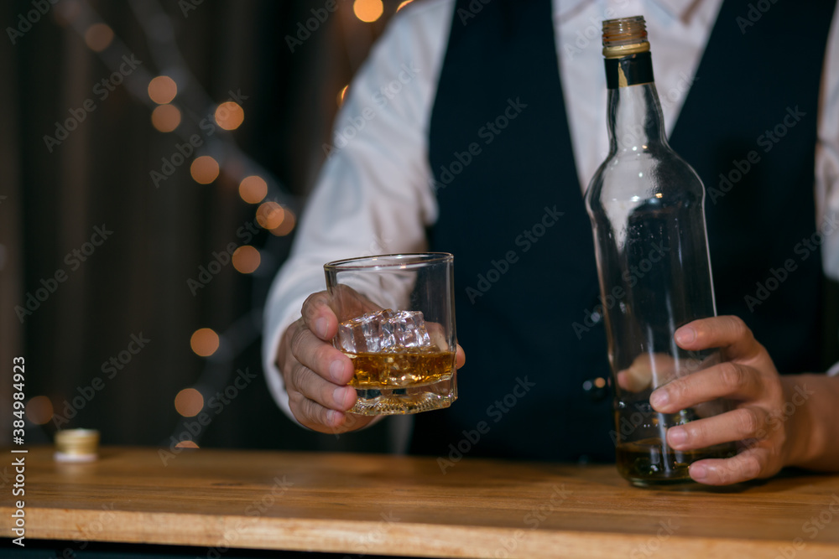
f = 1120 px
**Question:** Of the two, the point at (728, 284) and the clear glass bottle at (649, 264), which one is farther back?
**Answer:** the point at (728, 284)

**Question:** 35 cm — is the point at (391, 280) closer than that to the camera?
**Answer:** no

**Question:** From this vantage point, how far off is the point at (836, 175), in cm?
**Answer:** 92.7 cm

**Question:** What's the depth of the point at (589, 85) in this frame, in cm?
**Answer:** 100.0 cm

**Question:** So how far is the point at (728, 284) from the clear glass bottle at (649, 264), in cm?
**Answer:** 27.0 cm

